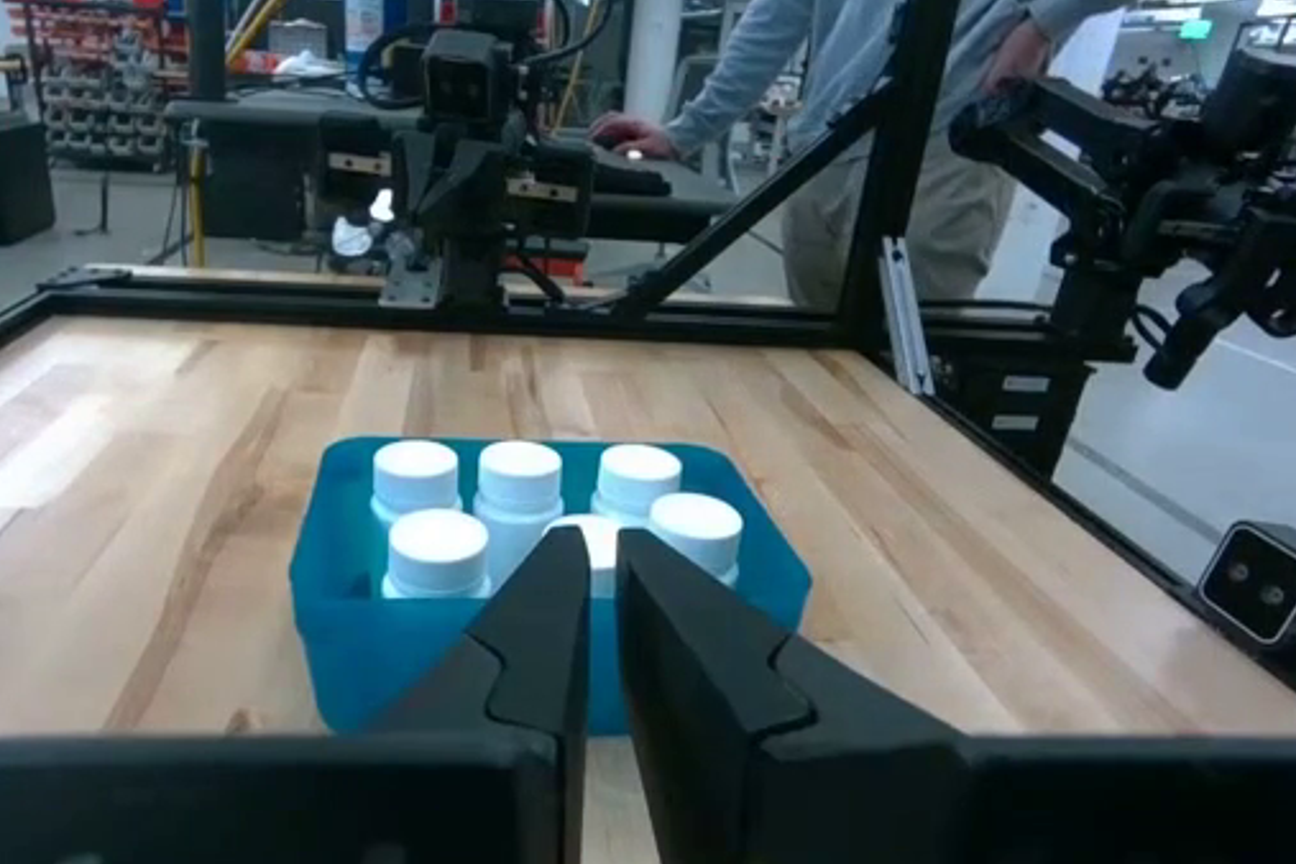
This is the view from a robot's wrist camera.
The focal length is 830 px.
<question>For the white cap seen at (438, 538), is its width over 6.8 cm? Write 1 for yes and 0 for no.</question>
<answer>0</answer>
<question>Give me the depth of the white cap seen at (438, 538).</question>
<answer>Somewhere near 30 cm.</answer>
